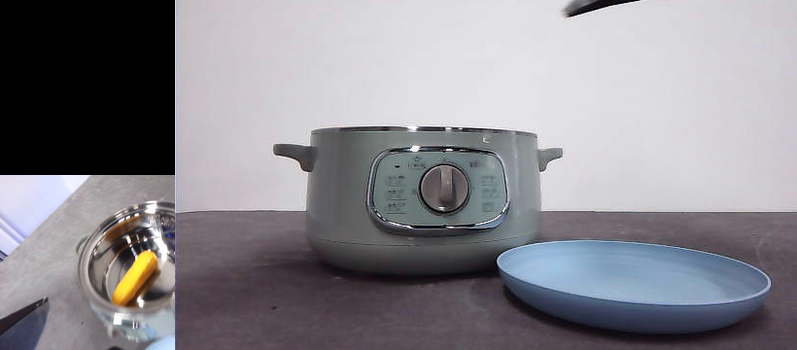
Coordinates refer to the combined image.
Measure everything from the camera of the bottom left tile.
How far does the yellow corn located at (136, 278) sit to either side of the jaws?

right by 47 millimetres

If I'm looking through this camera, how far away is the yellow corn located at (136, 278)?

339 millimetres

